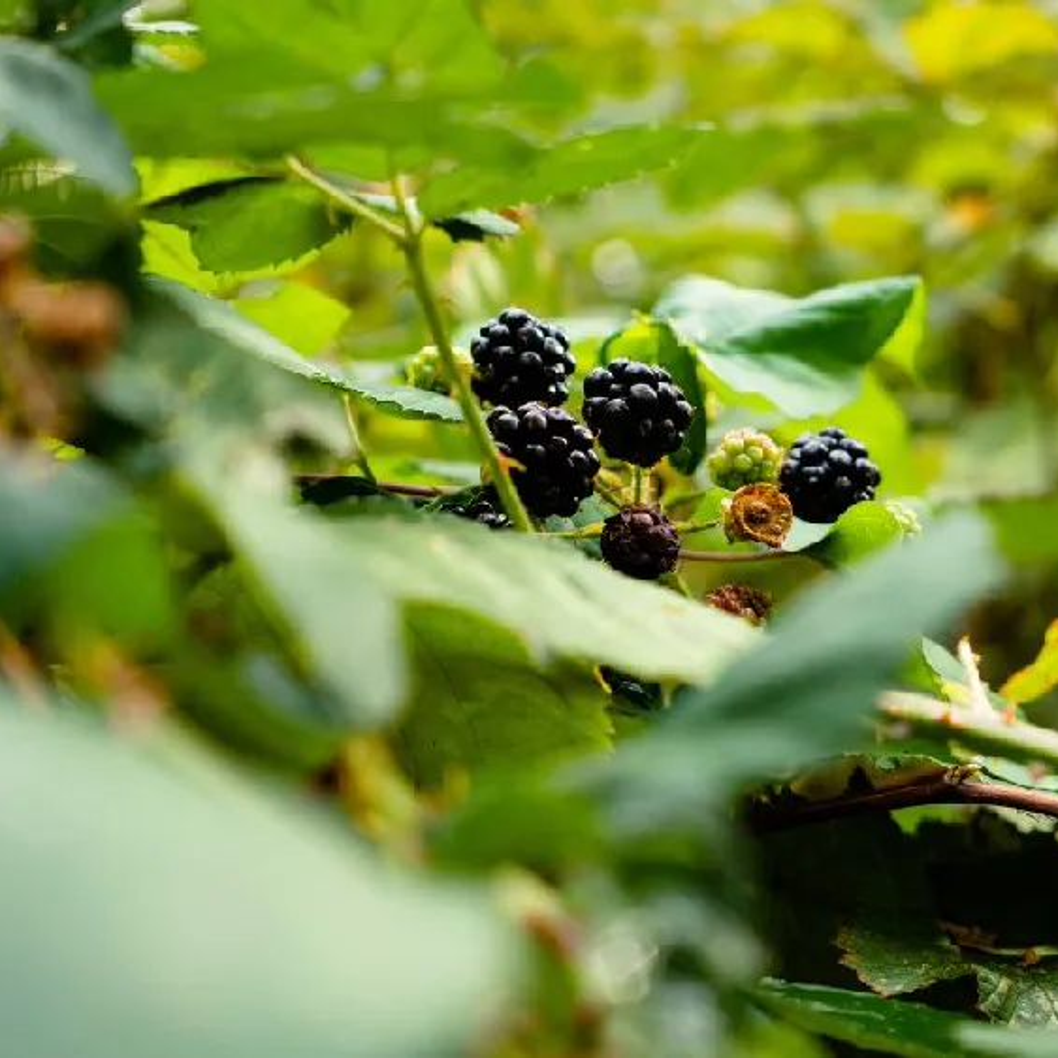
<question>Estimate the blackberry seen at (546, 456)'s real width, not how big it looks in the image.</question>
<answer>0.6in</answer>
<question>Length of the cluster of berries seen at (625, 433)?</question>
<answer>3.5in</answer>
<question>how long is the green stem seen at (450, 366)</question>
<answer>2.5in</answer>
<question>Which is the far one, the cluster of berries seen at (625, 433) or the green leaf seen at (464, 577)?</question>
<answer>The cluster of berries</answer>
